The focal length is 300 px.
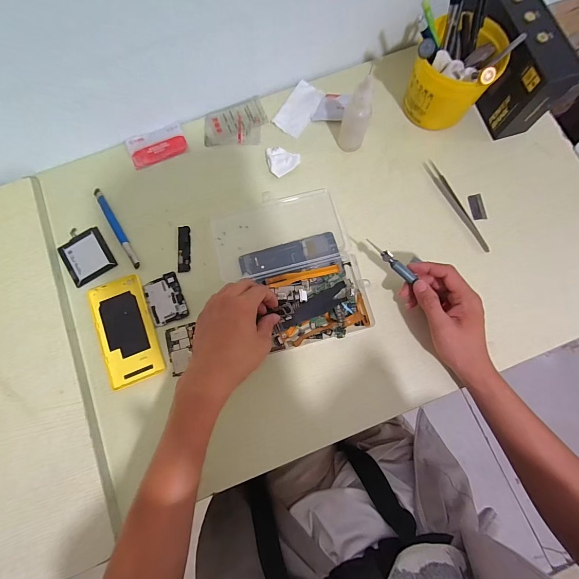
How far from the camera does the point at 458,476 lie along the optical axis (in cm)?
43.4

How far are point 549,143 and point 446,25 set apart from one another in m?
0.229

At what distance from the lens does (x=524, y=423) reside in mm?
320

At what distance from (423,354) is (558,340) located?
0.175 m

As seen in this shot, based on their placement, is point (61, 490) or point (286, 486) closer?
point (61, 490)

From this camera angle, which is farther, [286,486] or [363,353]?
[286,486]

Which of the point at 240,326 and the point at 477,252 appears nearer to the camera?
the point at 240,326

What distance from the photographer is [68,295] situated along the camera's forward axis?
1.338 ft

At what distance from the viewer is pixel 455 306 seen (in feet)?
1.112

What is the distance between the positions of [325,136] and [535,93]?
0.876 feet

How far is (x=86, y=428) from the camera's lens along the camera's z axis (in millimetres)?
361

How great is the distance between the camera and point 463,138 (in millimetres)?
467

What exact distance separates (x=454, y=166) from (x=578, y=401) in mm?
1084

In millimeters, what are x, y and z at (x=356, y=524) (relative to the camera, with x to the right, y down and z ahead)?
(79, 279, 359)

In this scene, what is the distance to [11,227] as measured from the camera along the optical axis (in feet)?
1.342

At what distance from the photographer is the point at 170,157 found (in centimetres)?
45.2

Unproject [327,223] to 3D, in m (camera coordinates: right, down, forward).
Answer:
(0.053, -0.093, 0.428)

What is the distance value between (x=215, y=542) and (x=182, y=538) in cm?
24.4

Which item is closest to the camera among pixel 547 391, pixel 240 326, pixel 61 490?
pixel 240 326

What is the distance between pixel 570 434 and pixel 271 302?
1.286 meters

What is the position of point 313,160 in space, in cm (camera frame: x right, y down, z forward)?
(3.5, -18.9, 44.3)

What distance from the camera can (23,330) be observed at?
15.32 inches

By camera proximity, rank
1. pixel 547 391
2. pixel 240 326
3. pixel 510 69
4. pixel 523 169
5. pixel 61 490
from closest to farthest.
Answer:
pixel 240 326 < pixel 61 490 < pixel 510 69 < pixel 523 169 < pixel 547 391
